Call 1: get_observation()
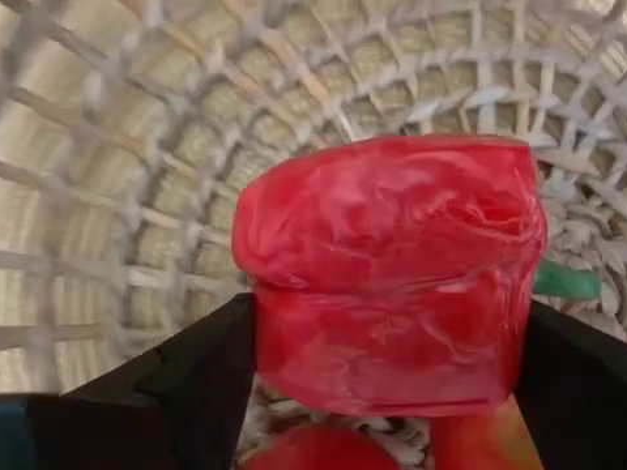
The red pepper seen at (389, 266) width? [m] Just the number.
0.061
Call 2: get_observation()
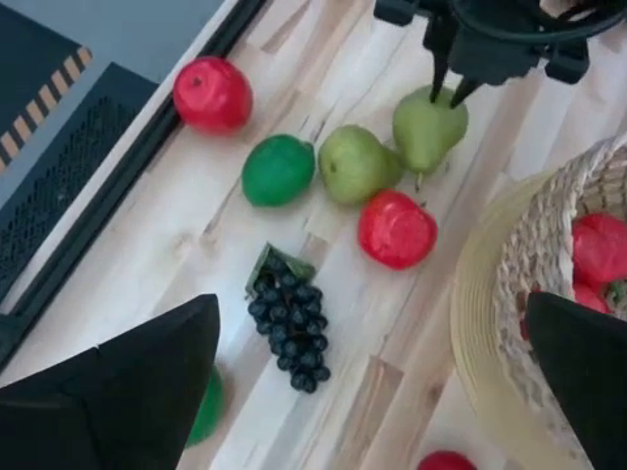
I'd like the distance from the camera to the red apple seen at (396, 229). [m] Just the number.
0.407
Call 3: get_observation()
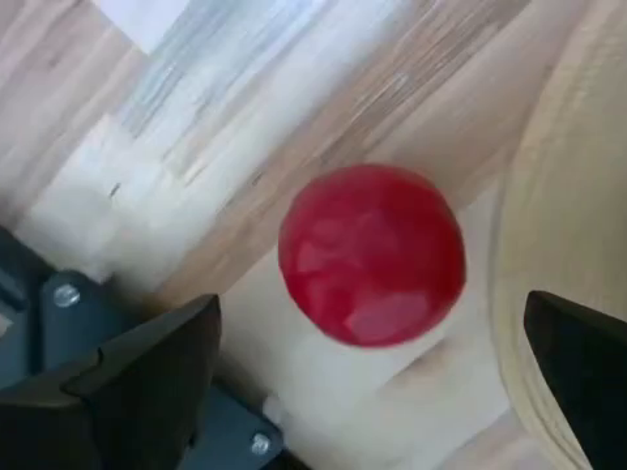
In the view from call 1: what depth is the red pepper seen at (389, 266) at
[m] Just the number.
0.088
